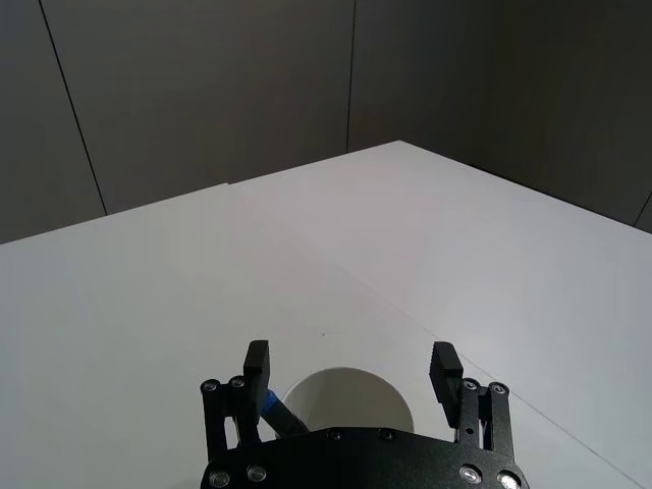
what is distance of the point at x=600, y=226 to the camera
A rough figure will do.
80 cm

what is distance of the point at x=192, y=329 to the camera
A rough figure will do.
52 cm

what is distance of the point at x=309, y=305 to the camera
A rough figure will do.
57 cm

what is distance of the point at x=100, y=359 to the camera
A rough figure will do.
48 cm

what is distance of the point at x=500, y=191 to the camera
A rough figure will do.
94 cm

